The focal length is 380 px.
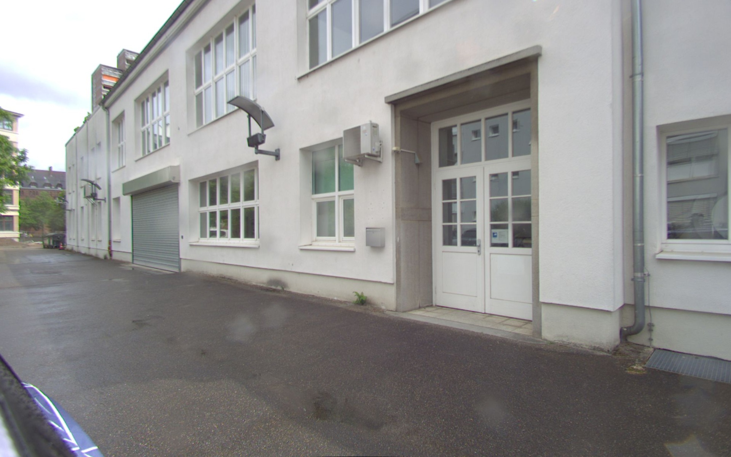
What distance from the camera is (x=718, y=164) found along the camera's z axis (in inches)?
277

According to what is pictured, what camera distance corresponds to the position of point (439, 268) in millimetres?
6717

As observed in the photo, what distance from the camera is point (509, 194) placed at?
5784 mm

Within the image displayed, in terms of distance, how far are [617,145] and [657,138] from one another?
61 centimetres

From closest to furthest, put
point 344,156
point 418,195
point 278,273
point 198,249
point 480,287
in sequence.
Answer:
point 480,287
point 418,195
point 344,156
point 278,273
point 198,249

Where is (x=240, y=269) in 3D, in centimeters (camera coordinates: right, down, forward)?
(-324, 113, 1036)

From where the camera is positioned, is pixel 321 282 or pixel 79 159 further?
pixel 79 159

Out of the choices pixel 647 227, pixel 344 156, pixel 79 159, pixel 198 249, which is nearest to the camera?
pixel 647 227

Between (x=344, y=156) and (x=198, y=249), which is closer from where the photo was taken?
(x=344, y=156)

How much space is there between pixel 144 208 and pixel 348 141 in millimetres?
13563

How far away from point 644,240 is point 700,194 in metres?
1.17

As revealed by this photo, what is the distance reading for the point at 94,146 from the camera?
2390cm

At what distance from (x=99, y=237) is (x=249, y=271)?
18731 millimetres

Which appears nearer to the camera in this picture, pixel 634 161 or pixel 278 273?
pixel 634 161

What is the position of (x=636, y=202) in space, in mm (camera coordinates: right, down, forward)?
(3236, -285, 4449)

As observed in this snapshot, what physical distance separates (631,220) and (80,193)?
33321 millimetres

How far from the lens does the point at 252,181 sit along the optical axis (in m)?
12.5

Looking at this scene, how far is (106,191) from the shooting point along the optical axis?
21.4 metres

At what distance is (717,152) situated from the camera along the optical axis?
7065 mm

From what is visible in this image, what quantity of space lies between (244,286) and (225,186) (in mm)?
5316

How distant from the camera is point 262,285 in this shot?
31.2 feet

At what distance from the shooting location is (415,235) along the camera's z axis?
6.45m

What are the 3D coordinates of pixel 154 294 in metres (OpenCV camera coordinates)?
(-4.69, 1.49, 8.67)
